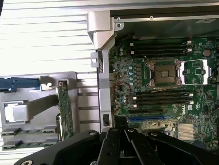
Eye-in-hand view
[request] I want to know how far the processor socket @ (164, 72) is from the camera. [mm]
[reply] The depth is 358 mm.
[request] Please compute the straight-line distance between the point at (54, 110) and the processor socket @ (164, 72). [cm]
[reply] roughly 31.8 cm
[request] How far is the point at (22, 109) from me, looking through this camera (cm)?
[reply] Close to 23.5 cm.
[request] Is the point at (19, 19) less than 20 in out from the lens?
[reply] yes
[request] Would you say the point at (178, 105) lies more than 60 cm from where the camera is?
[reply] no
